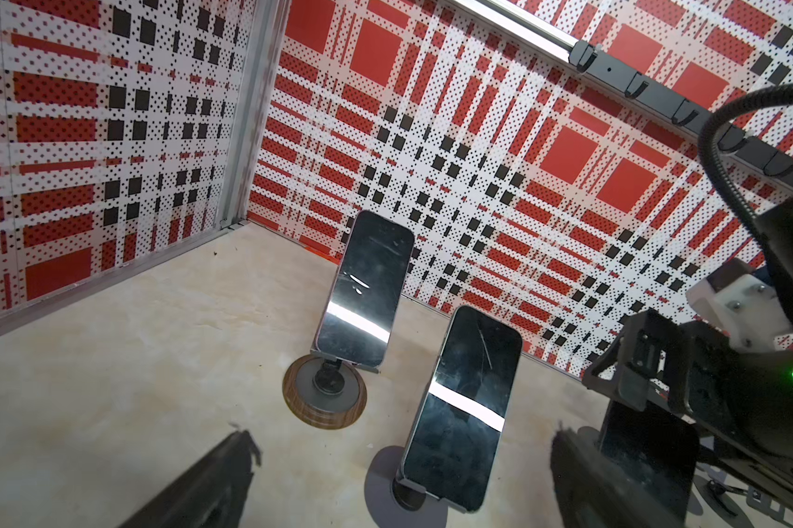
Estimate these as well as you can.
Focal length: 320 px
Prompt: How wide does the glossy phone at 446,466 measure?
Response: Around 2.8 in, I'd say.

